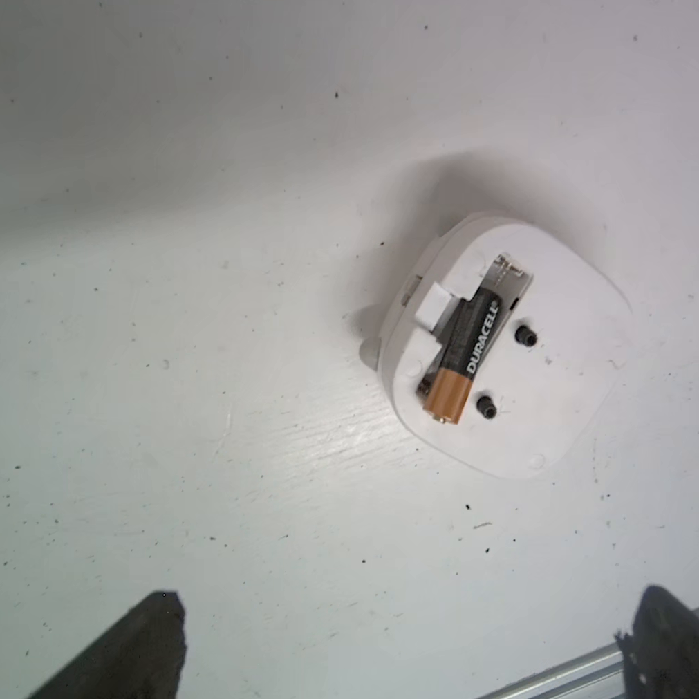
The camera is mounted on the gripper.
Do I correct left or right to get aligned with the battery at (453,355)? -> Right, judging by the image.
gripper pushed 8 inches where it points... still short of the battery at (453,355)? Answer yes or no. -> no
